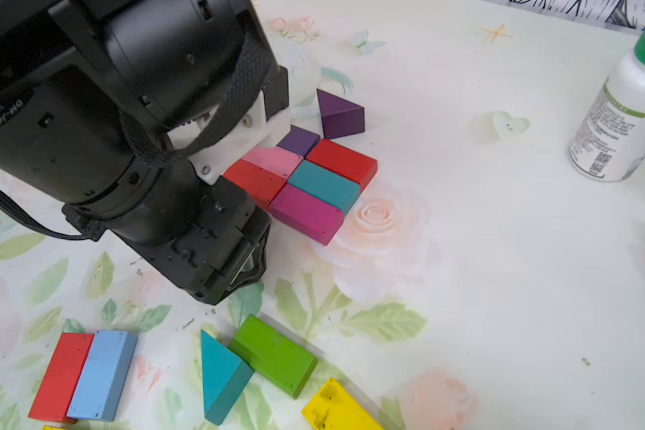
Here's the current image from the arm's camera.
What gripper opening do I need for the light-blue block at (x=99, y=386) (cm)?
3.2 centimetres.
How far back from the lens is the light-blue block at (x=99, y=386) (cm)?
27.2 centimetres.
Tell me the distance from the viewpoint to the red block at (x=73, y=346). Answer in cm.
29.0 centimetres.
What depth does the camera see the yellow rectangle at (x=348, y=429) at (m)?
0.236 metres.
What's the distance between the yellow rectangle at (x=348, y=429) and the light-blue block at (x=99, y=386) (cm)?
17.8 centimetres.
